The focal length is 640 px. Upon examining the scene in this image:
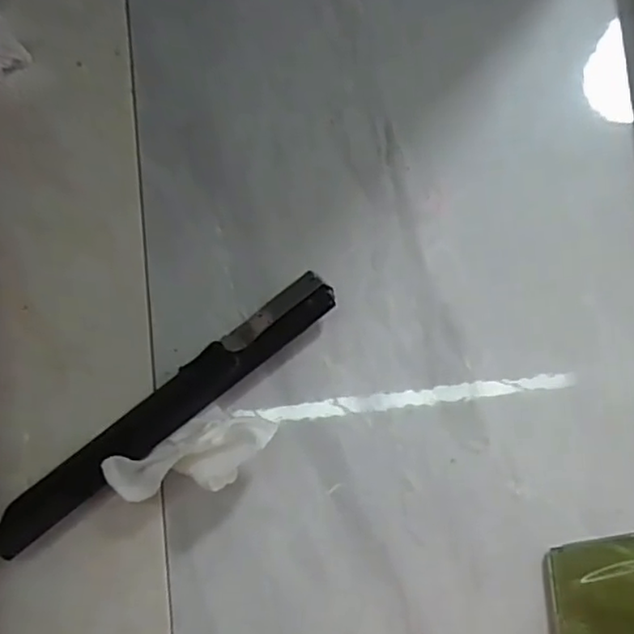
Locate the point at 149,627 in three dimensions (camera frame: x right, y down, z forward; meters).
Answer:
(-0.050, 0.092, 0.183)

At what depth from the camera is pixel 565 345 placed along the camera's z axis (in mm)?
194

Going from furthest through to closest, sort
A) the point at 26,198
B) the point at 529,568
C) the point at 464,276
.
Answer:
the point at 26,198, the point at 464,276, the point at 529,568

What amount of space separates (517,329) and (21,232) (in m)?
0.163

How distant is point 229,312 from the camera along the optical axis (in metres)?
0.205

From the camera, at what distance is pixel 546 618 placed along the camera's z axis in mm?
174

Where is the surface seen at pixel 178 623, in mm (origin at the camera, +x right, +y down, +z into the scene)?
(-41, 92, 184)

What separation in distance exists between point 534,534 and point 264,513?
8.2 cm

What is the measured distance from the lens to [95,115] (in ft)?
0.752

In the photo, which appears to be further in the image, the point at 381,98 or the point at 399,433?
the point at 381,98

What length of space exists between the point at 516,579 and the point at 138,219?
6.49 inches

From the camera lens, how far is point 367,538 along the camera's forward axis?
7.29 inches

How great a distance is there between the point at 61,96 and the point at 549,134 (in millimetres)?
165

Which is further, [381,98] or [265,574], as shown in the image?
[381,98]

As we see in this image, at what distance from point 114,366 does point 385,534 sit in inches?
3.91

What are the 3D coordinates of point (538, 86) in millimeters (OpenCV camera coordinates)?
(73, -75, 215)

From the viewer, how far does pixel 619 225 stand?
0.657ft

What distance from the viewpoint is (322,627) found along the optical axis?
0.180 meters

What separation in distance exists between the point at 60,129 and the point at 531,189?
160mm

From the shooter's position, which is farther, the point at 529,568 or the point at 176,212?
the point at 176,212

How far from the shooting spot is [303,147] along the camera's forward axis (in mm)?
219

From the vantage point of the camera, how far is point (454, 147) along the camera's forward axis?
21.2cm

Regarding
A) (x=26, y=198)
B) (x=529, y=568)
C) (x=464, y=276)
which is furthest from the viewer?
(x=26, y=198)
